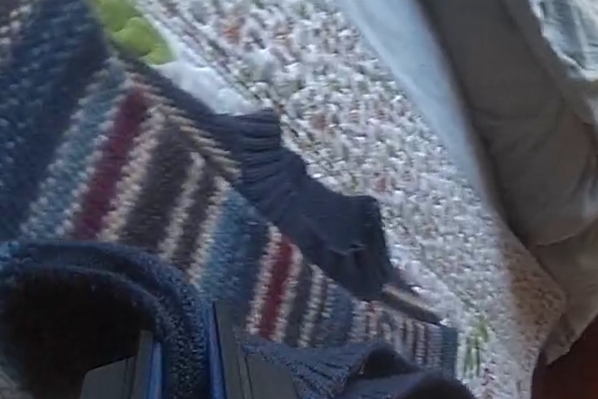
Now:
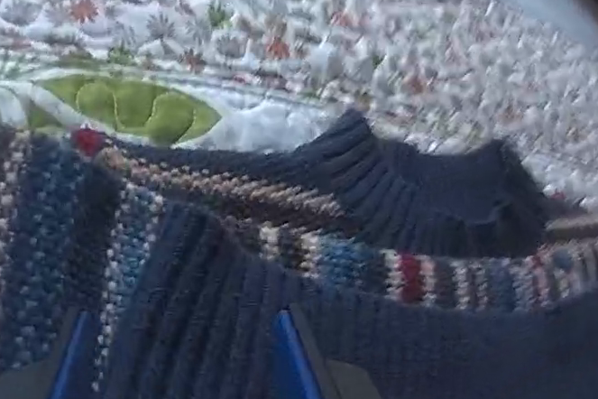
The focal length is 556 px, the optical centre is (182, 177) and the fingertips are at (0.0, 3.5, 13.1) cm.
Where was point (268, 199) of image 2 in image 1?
[193, 138]
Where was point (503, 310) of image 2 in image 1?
[341, 327]
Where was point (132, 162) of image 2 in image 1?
[109, 49]
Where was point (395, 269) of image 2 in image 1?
[274, 242]
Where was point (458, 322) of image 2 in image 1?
[307, 318]
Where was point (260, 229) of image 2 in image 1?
[190, 152]
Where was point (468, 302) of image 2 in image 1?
[318, 304]
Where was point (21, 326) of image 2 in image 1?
out of view
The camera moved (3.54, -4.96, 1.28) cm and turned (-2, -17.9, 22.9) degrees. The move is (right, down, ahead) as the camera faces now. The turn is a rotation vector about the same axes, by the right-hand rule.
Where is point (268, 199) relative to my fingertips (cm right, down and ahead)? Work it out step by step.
Same point in image 1: (193, 138)
Lens distortion: small
Without the rotation = (193, 138) rotated by (2, 17.9, -22.9) degrees = (348, 79)
Shift in y = 79 − 199 = -120 px
Pixels from centre = 79 − 177 = -98 px
Depth = (focal length × move down − pixels from centre × move ahead) / shift = (556 × (-4.96) − (-98) × 1.28) / (-120) = (-2757.76 − (-125.44)) / (-120) = -2632.32 / (-120) = 21.9 cm
Right of the camera = (x − centre x) × depth / focal length = (268 − 182) × 21.9 / 556 = 3.4 cm
Down from the camera = (y − centre y) × depth / focal length = (199 − 177) × 21.9 / 556 = 0.9 cm
Offset = (right, down, depth) − fingertips = (3.4, 0.9, 21.9) − (0.0, 3.5, 13.1) = (3.4, -2.6, 8.8) cm
Is that point where the fingertips would close? no
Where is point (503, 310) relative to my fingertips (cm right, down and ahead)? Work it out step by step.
Same point in image 1: (341, 327)
Lens distortion: too large to triangulate
Depth ≈ 23.6 cm
Right of the camera ≈ 15.9 cm
Down from the camera ≈ 6.6 cm
Offset = (right, down, depth) − fingertips = (15.9, 6.6, 23.6) − (0.0, 3.5, 13.1) = (15.9, 3.1, 10.5) cm
Is that point where the fingertips would close? no
